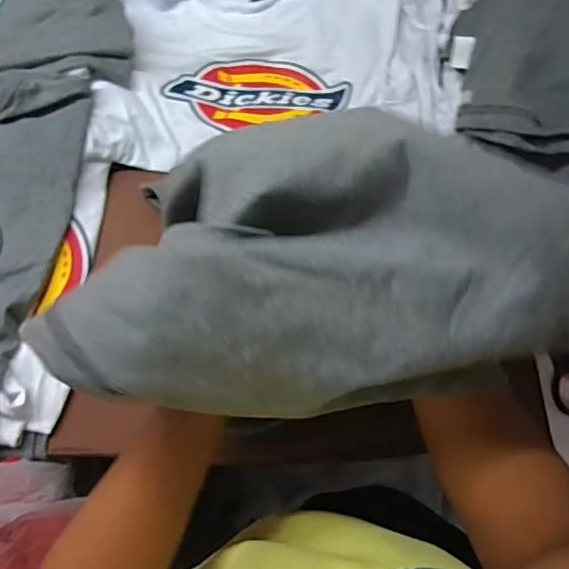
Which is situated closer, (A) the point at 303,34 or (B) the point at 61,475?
(B) the point at 61,475

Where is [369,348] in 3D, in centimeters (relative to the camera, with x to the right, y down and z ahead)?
(4.6, 3.5, 30.0)

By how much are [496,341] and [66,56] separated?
0.595m

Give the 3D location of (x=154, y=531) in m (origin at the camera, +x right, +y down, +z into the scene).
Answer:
(-0.084, 0.161, 0.362)

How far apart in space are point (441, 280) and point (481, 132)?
35.1cm

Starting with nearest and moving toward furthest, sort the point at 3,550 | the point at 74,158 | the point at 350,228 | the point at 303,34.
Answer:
the point at 350,228
the point at 3,550
the point at 74,158
the point at 303,34

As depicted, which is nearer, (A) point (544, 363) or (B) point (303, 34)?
(A) point (544, 363)

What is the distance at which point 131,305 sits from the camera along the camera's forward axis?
12.01 inches

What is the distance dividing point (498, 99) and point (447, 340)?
0.375 meters

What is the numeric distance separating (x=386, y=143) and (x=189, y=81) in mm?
471

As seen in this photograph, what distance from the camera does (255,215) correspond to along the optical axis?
1.052 ft

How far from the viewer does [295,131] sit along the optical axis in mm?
326

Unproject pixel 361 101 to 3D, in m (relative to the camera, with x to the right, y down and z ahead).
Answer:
(0.099, -0.234, 0.715)

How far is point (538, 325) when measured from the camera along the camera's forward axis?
0.314 meters

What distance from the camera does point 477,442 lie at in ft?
1.183

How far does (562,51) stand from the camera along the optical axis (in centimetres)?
56.5

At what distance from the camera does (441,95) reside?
2.177 ft

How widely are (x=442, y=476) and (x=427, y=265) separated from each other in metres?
0.160

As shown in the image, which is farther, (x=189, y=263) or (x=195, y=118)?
(x=195, y=118)

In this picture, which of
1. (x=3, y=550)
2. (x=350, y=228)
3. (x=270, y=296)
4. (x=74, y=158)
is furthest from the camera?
(x=74, y=158)

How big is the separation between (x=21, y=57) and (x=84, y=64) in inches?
2.99

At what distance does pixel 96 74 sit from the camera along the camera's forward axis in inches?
26.27

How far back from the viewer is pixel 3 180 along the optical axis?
64.1 centimetres
